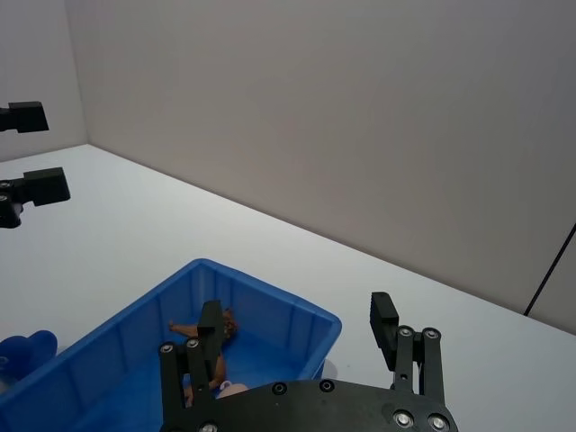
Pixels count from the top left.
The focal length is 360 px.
Query: Tell me if the surface at (221, 14) is beyond 290 millimeters from the camera. (Y/N)
Result: Y
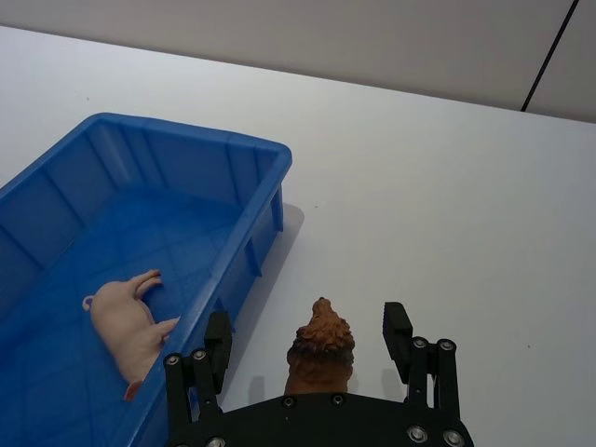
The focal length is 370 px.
Query: Tell me if the surface at (243, 200) is beyond 510 millimeters from the camera. (Y/N)
Result: N
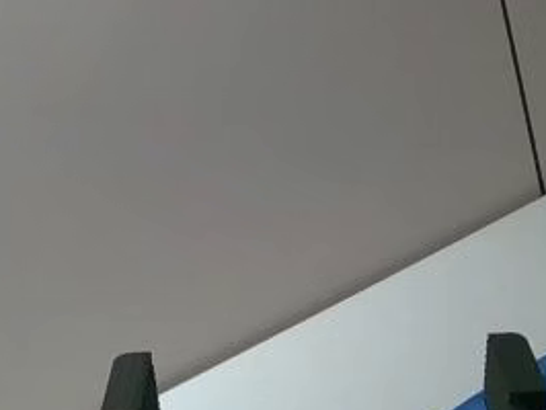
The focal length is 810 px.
Query: Tell me if the surface at (35, 191) is beyond 980 millimeters from the camera. (Y/N)
Result: N
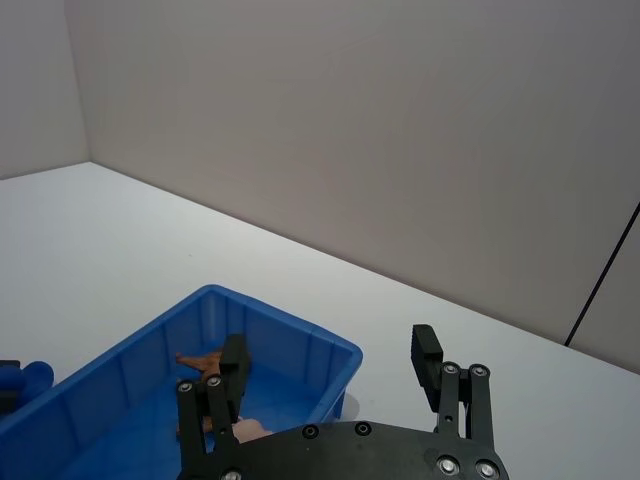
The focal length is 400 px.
Query: Tell me if the surface at (46, 315) is beyond 1000 millimeters from the camera. (Y/N)
Result: N
